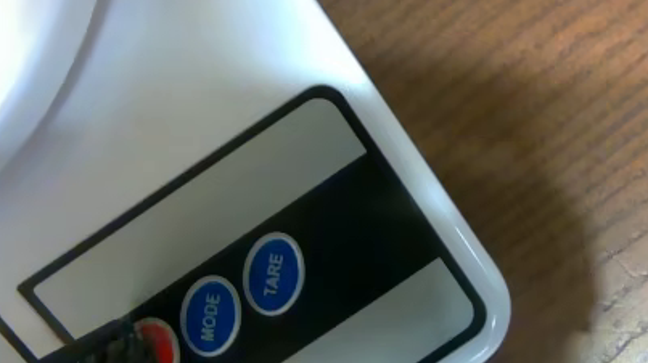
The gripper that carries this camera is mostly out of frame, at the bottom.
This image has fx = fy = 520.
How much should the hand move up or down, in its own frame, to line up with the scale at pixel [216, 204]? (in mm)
Up by 25 millimetres
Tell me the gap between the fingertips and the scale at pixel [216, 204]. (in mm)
Approx. 42 millimetres
